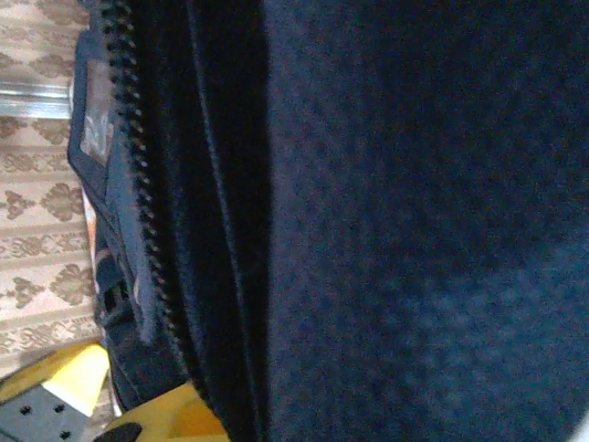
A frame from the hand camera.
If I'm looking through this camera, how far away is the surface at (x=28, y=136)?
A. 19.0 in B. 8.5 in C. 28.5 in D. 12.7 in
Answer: C.
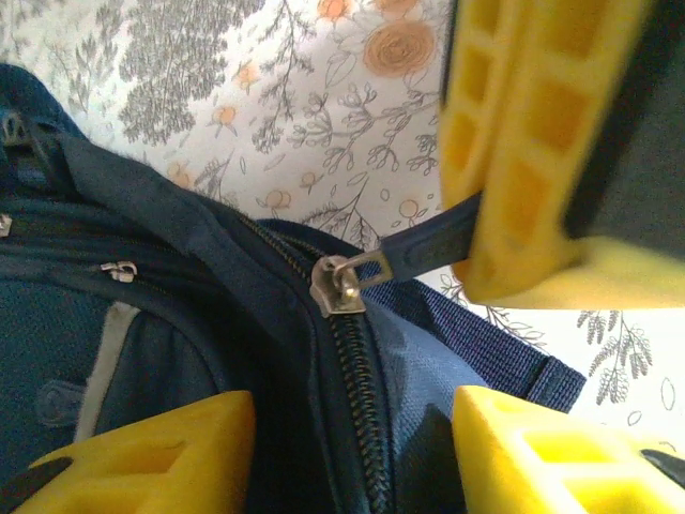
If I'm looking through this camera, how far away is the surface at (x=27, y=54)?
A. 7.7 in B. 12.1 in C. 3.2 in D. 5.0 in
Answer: B.
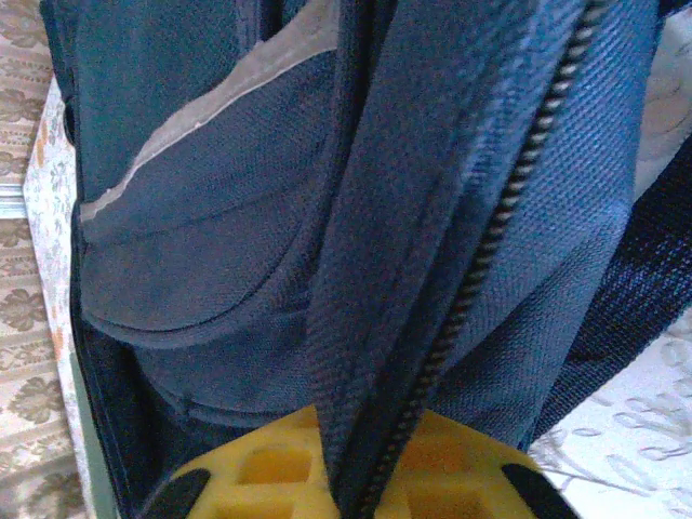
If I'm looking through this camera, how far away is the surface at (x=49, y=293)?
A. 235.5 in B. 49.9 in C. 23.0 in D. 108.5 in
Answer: C.
